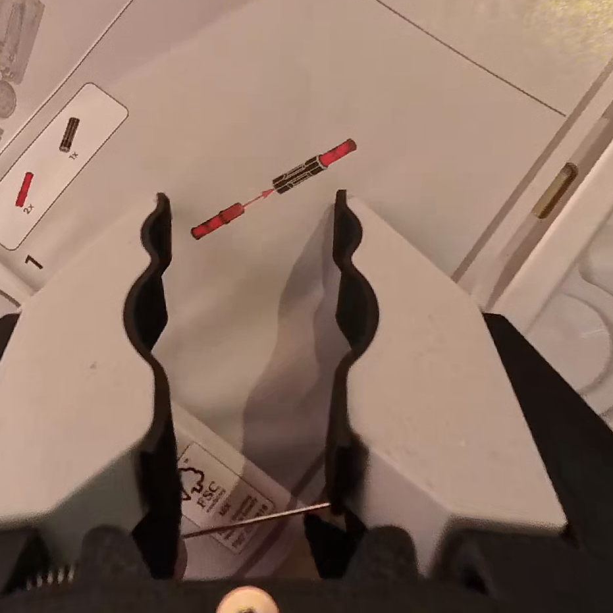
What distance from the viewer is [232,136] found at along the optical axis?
0.491 feet

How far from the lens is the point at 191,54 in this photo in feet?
0.489

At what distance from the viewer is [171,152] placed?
0.148 m

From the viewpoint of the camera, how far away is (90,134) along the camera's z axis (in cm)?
14.5

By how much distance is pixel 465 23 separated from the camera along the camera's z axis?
156 mm

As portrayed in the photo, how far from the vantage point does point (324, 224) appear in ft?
0.496

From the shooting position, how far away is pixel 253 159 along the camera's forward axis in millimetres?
150

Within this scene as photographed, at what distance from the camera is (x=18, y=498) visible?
0.206 feet

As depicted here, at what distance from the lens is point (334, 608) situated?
5.4 centimetres
